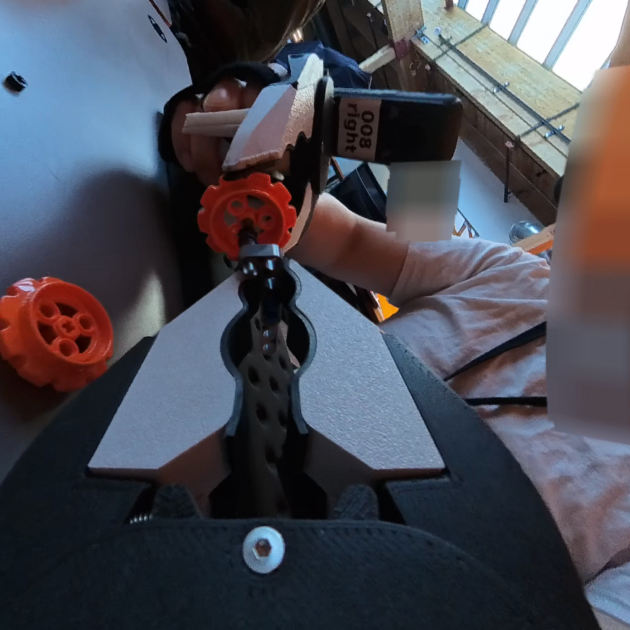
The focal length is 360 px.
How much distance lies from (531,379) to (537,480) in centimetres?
9.7

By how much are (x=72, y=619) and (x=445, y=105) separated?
266 millimetres

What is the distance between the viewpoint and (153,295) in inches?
7.12

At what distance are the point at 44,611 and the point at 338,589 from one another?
3.7 cm

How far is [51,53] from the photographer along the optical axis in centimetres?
18.8

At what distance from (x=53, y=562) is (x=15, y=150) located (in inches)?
6.38

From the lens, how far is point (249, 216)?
0.143 meters

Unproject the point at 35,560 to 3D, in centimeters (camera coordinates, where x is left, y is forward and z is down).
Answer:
(4.1, 5.0, 3.6)

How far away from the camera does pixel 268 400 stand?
0.204m

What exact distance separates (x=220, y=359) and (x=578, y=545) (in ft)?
1.149

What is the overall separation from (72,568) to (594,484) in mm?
387

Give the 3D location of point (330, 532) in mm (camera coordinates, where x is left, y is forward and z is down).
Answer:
(-1, 54, 31)

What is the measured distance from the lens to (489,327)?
427 millimetres

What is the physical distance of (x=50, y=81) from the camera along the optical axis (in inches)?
6.97

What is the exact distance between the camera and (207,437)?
68 millimetres

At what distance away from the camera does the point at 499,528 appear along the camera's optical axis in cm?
6.1

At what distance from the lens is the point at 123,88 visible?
10.17 inches

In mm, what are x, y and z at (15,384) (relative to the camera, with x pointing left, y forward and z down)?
(91, 99, 21)
